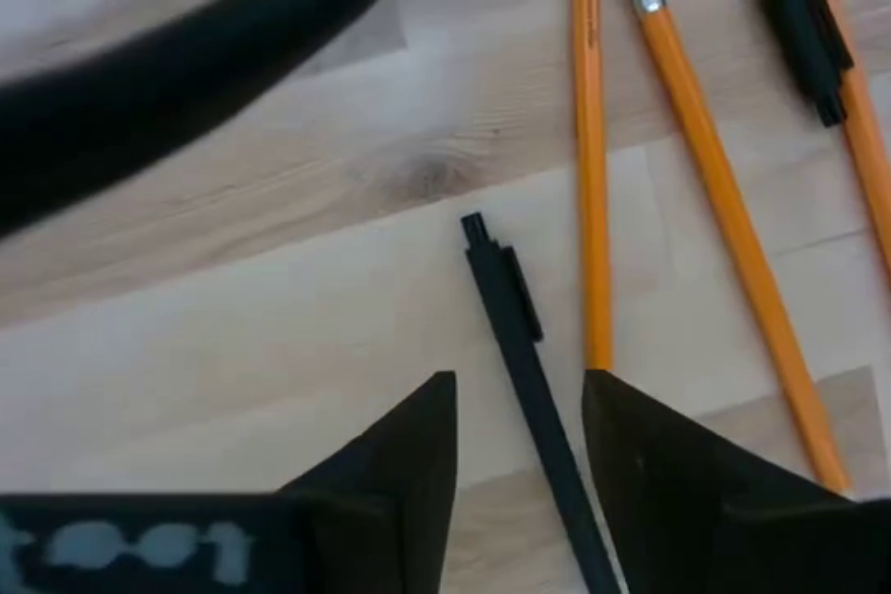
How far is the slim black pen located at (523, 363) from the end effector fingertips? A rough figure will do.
About 5 centimetres
